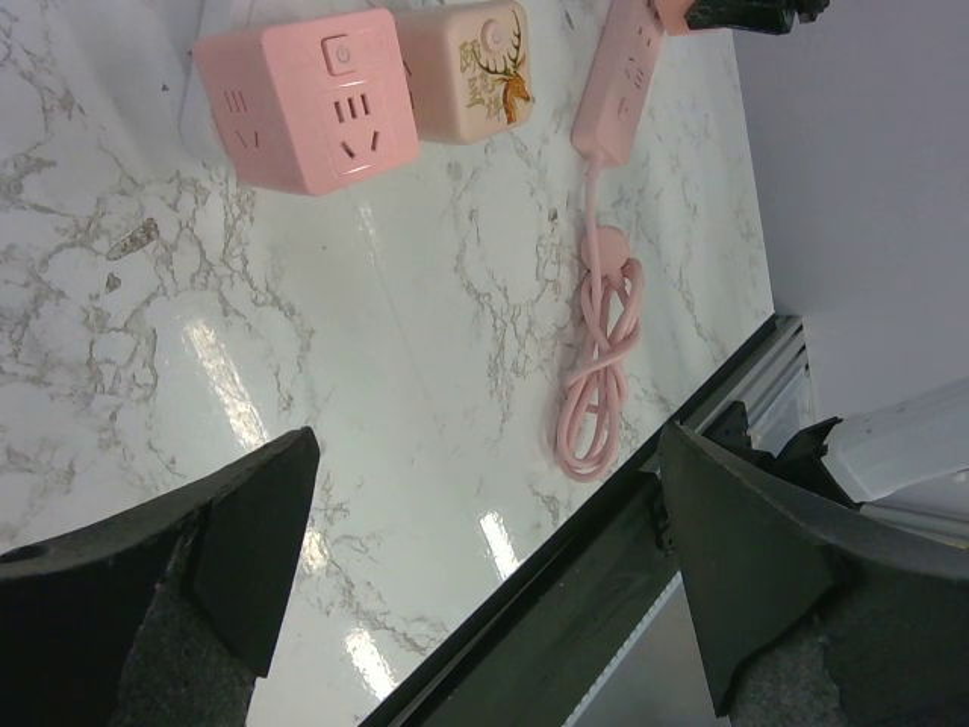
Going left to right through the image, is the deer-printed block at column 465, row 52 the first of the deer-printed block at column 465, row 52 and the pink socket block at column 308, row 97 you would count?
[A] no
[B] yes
[A] no
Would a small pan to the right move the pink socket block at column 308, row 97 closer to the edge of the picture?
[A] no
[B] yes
[B] yes
